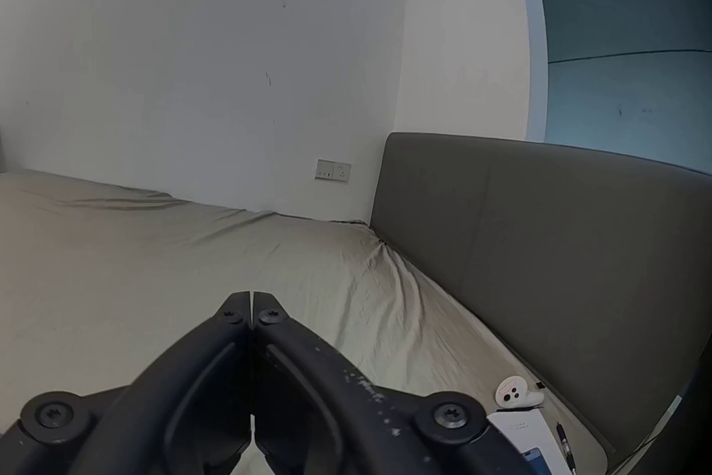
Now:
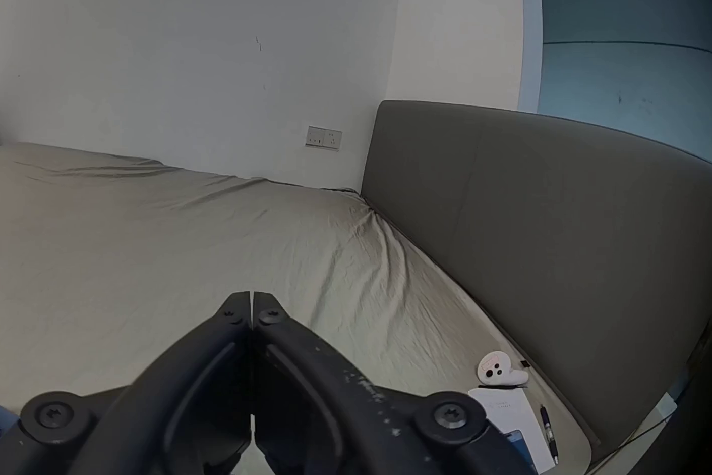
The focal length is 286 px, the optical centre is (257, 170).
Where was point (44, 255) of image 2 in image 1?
[56, 290]
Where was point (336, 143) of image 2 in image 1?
[345, 176]
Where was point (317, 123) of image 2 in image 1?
[327, 157]
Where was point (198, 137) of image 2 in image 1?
[208, 170]
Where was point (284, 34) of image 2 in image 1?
[293, 67]
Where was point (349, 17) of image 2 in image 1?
[356, 50]
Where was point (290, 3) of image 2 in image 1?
[299, 36]
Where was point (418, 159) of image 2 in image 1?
[429, 190]
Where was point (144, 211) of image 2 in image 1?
[157, 247]
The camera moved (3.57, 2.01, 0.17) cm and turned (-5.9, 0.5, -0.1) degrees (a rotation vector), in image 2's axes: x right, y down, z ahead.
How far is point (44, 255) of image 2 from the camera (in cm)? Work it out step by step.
In image 1: (56, 290)
Lens distortion: too large to triangulate
Depth by eye ≈ 51.4 cm
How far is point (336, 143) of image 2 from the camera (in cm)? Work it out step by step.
In image 1: (345, 176)
Lens distortion: small
With the camera's turn undone = (345, 176) rotated by (5.9, -0.5, 0.1) degrees = (343, 147)
Parallax in x = 343 - 336 = 7 px, too small to triangulate
Depth by eye ≈ 141.3 cm
